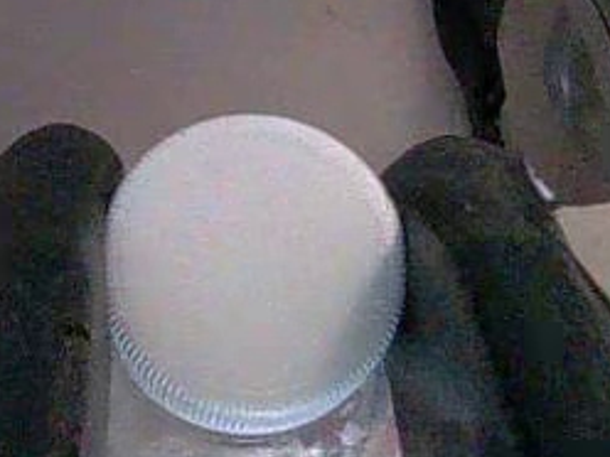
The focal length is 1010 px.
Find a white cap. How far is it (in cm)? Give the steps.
Position in the image: (254, 254)
Edges: (254, 116), (254, 433)
Span in pixels = 433 − 116 = 317 px
Real span ≈ 2.9 cm
Distance = focal length × real span ÷ span in pixels = 1010 × 2.9 ÷ 317 = 9.2 cm
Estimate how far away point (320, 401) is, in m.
0.088
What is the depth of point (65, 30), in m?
0.655
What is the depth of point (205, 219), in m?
0.090
